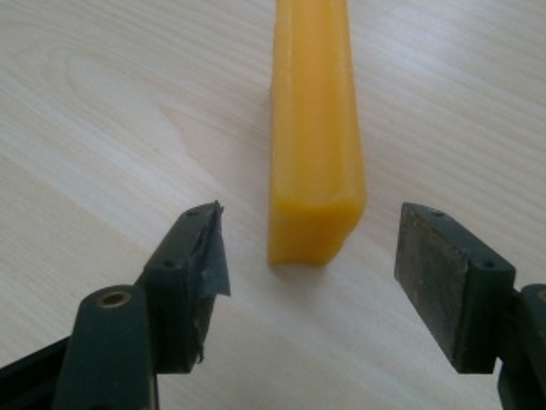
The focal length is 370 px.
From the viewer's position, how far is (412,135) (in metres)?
0.203

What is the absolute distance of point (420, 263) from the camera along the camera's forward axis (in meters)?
0.092

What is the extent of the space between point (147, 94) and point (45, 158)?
0.064 meters

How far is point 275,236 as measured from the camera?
0.449 feet

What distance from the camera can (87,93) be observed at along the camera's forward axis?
8.36 inches

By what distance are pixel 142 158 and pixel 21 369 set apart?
5.75 inches

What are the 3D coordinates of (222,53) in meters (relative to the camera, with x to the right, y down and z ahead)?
(-0.031, -0.092, 0.226)

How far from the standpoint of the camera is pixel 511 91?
217 millimetres

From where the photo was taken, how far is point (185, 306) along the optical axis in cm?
7.1

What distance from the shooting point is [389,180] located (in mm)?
191

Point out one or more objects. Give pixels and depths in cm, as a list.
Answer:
- yellow block (316, 128): 11.8 cm

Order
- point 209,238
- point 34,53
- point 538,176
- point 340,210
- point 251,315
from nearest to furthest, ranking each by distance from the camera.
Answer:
point 209,238, point 340,210, point 251,315, point 538,176, point 34,53

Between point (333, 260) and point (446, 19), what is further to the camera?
point (446, 19)

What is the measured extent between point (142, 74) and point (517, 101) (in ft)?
0.723

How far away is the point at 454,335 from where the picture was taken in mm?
76

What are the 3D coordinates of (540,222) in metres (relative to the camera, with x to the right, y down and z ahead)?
(0.133, 0.009, 0.182)

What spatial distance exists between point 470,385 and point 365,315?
4.9 centimetres

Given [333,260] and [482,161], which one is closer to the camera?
[333,260]
